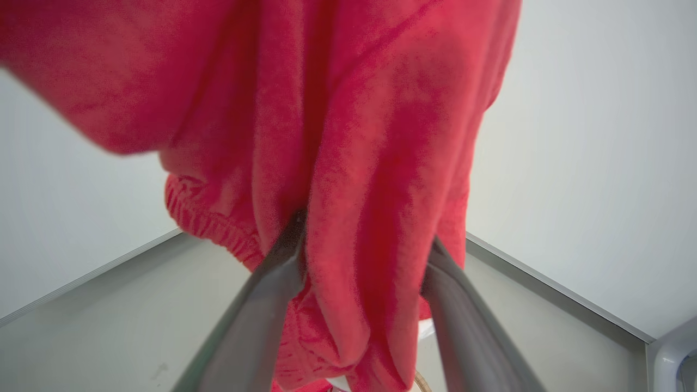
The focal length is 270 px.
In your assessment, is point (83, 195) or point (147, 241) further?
point (147, 241)

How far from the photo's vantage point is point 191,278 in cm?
59.6

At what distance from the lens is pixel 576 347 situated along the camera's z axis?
1.824 ft

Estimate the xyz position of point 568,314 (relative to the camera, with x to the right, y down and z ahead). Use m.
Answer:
(0.527, 0.286, 0.621)

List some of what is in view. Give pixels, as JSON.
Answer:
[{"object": "clothing", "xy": [354, 109]}]

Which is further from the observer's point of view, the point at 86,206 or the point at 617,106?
the point at 86,206

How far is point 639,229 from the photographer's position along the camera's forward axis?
1.476 feet

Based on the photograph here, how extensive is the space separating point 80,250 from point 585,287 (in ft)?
3.275

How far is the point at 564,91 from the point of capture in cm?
44.1

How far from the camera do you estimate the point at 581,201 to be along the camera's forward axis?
49.1 centimetres

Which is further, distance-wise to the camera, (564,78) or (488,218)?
(488,218)

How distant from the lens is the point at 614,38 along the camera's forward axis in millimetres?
373

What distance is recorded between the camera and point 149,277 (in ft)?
1.924

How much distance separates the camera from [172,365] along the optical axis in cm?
45.9

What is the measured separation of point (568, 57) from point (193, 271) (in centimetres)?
83.6

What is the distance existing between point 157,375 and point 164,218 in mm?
297

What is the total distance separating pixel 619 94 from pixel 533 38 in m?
0.156

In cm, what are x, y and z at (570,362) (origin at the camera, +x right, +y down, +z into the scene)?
(46.2, 34.8, 53.0)
